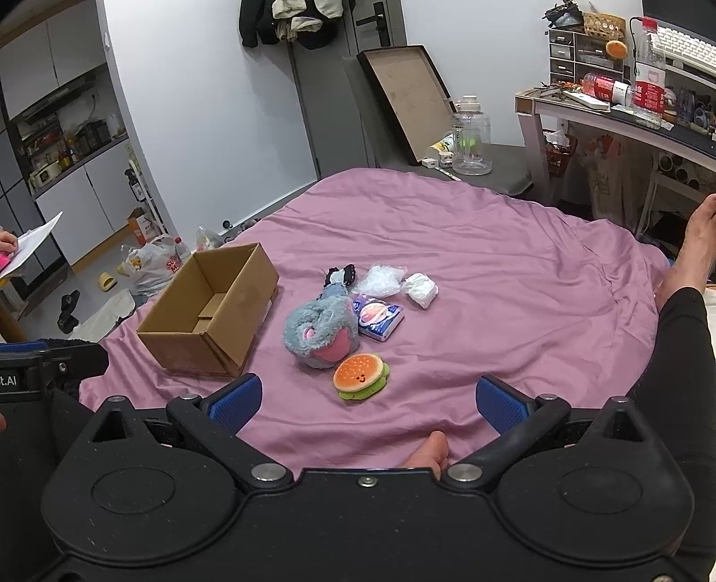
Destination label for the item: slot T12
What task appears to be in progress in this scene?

Possibly sorting or packing small items.

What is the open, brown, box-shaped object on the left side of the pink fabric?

It is an open cardboard box.

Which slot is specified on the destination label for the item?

Slot T12.

Pixel (227, 42) farther than pixel (415, 181) by? Reply in plain English.

Along the optical axis, pixel (227, 42) lies beyond pixel (415, 181) by 39.9 cm.

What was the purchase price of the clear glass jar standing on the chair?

The price of the jar cannot be determined from the photo.

Next: the burger plush at (360, 376) or the blue tissue pack at (381, 318), which is closer to the camera? Reply in plain English.

In this photo, of the burger plush at (360, 376) and the blue tissue pack at (381, 318), the one closer to the camera is the burger plush.

